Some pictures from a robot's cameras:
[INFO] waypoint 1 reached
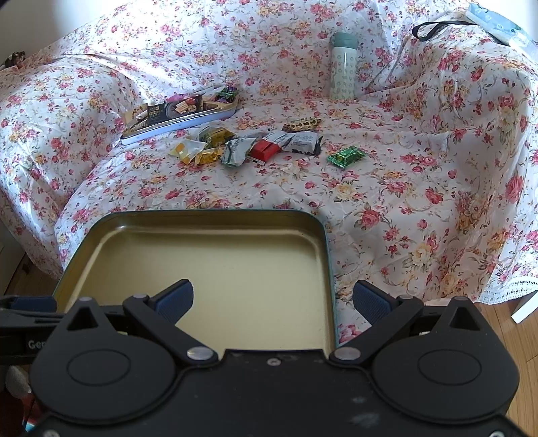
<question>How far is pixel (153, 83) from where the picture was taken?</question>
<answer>~593 mm.</answer>
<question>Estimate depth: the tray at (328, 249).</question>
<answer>~239 mm.</answer>
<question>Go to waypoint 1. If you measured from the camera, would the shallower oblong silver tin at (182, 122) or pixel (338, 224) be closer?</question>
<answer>Pixel (338, 224).</answer>
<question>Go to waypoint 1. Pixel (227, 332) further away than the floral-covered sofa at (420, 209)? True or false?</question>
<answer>False.</answer>
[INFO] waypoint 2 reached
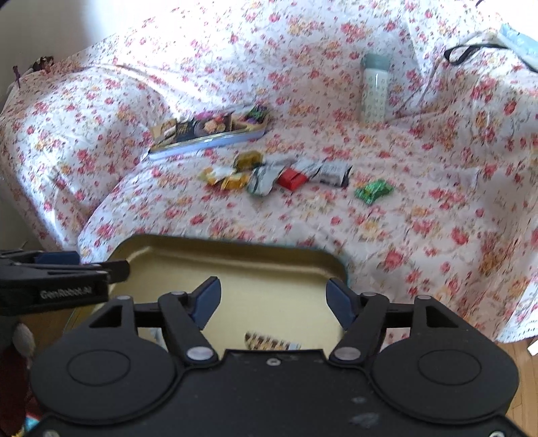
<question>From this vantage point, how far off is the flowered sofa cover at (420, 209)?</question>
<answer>~310 mm.</answer>
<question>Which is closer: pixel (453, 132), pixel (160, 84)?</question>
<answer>Pixel (453, 132).</answer>
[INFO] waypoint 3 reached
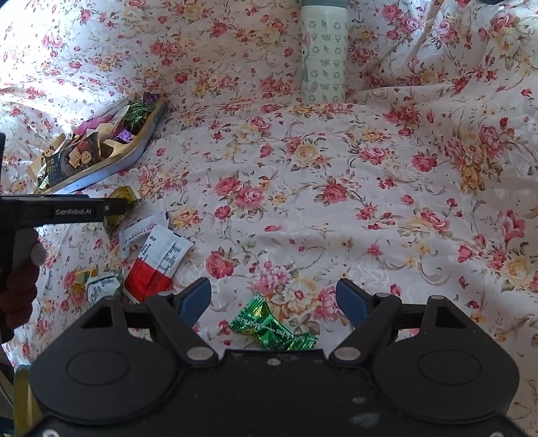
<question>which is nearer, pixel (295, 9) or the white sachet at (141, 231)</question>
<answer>The white sachet at (141, 231).</answer>
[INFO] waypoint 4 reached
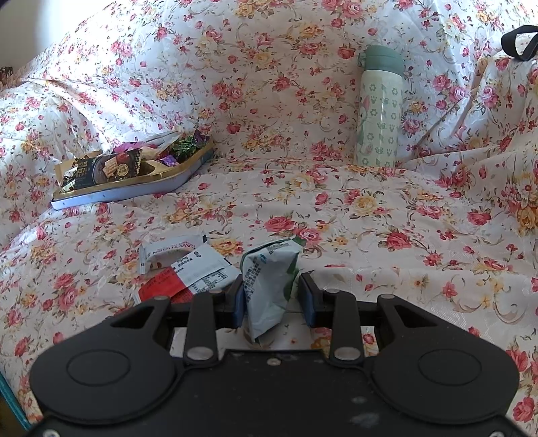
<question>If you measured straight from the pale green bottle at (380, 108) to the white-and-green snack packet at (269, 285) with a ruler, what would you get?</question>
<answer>~294 mm.</answer>
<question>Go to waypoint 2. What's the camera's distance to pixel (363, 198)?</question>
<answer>~336 mm.</answer>
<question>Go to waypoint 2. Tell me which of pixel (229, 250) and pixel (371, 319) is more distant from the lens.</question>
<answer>Pixel (229, 250).</answer>
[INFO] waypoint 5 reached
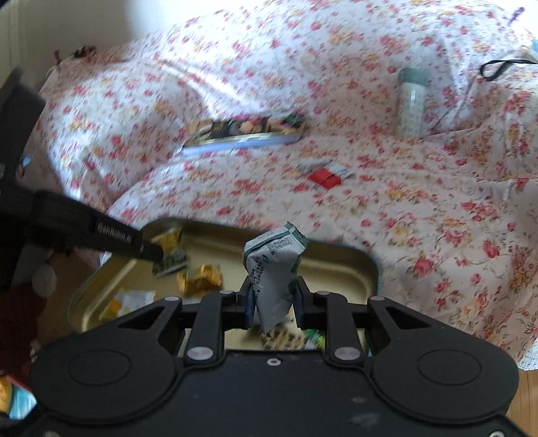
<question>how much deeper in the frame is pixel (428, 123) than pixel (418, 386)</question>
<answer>~476 mm.</answer>
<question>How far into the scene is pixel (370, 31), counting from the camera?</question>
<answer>~423 mm.</answer>
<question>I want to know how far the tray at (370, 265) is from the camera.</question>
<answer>~237 mm.</answer>
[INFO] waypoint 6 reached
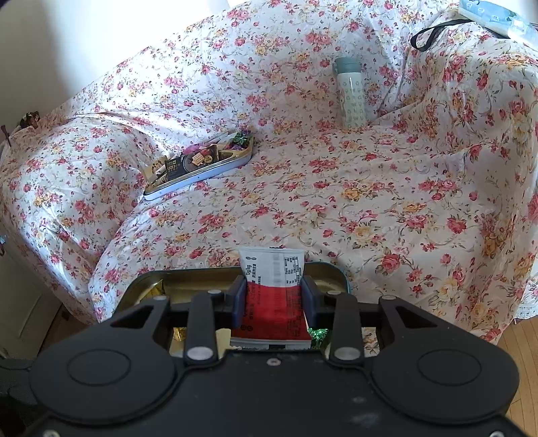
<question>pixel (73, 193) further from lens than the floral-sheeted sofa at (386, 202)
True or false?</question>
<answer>True.</answer>
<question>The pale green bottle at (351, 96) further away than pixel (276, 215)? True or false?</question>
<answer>True.</answer>
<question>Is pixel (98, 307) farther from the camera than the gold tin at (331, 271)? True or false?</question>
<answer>True.</answer>
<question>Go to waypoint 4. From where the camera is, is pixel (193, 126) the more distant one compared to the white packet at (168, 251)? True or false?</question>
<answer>True.</answer>
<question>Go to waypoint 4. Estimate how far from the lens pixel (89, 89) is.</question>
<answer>~381 mm.</answer>
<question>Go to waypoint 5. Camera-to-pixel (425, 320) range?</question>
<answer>~67 mm.</answer>
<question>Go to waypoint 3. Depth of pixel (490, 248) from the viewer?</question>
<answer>~137 mm.</answer>
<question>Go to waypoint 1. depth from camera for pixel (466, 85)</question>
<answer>~238 mm.</answer>
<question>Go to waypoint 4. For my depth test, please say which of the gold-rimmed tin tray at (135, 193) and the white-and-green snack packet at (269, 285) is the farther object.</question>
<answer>The gold-rimmed tin tray.</answer>
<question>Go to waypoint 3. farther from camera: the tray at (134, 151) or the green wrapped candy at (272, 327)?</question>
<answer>The tray.</answer>
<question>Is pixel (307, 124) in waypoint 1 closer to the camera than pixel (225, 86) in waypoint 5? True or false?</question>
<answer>True.</answer>
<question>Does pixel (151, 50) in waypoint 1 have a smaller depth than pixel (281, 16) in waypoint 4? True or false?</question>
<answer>False.</answer>
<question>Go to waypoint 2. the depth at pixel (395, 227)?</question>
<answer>~291 mm.</answer>
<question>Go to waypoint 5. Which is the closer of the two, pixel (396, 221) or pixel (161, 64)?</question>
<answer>Pixel (396, 221).</answer>
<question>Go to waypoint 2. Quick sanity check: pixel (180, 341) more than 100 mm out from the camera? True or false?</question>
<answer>False.</answer>
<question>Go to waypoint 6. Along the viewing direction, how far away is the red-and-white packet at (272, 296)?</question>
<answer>~120 mm.</answer>
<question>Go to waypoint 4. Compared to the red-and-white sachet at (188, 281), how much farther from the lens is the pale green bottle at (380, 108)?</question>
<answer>~133 mm.</answer>
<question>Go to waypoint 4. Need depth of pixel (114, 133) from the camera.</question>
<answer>~442 mm.</answer>
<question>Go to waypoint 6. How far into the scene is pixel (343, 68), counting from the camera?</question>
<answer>~499 mm.</answer>
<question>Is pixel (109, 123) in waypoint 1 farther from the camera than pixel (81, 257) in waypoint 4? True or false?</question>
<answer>True.</answer>
